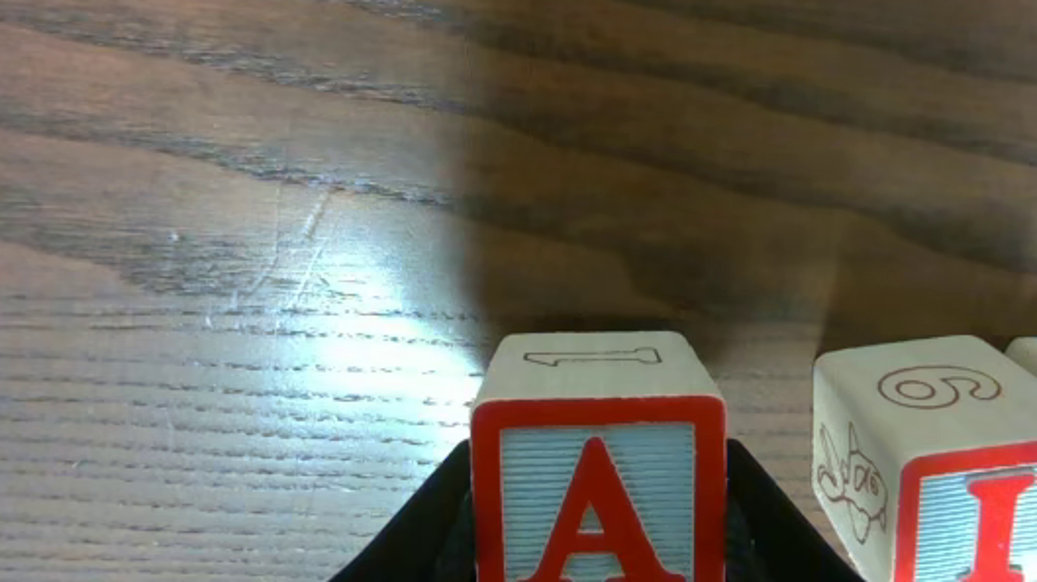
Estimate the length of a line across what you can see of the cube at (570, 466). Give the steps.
Real size: about 2.9 cm
Opposite edges: (473, 466), (726, 466)
Size in the image = 726 - 473 = 253 px
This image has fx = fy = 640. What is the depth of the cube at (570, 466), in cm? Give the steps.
Distance from the camera = focal length * real size / size in the image = 640 * 2.9 / 253 = 7.3 cm
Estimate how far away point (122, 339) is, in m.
0.10
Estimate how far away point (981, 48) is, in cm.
9.7
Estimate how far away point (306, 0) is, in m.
0.09
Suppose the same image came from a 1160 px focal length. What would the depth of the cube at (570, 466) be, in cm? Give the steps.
Distance from the camera = focal length * real size / size in the image = 1160 * 2.9 / 253 = 13.3 cm
